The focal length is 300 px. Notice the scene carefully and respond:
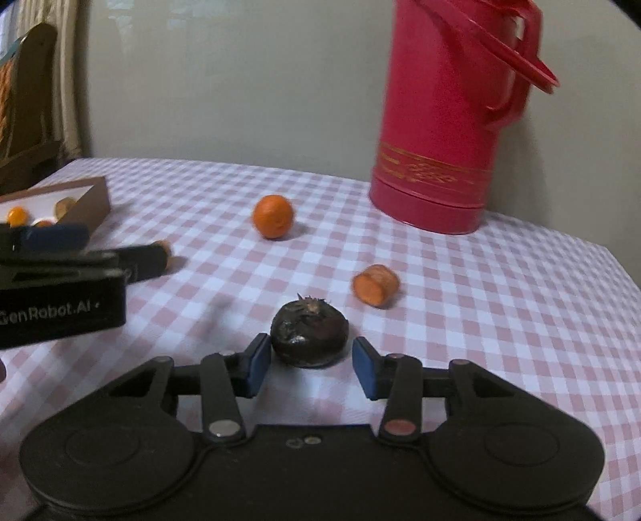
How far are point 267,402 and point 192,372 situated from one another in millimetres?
65

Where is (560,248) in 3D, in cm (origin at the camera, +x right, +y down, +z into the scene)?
(35.0, -3.4, 31.8)

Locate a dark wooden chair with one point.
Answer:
(27, 112)

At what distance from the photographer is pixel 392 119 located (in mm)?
286

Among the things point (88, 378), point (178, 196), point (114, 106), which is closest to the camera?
point (88, 378)

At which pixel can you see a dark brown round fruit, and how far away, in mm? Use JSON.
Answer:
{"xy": [308, 334], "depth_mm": 130}

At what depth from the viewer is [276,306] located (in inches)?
7.80

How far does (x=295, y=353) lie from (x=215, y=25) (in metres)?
0.517

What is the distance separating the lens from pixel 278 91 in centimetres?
39.9

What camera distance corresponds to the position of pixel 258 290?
210 millimetres

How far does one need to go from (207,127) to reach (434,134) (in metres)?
0.386

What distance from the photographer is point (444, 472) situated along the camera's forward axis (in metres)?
0.041

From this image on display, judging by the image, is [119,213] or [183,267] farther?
[119,213]

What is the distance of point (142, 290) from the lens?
0.644ft

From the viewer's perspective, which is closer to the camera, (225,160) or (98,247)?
(98,247)

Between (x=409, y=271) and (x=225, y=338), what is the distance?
156 millimetres

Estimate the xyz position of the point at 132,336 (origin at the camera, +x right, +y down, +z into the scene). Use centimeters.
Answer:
(-11.6, 4.1, 16.1)

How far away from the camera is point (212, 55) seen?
379 millimetres

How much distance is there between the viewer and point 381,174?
0.327m
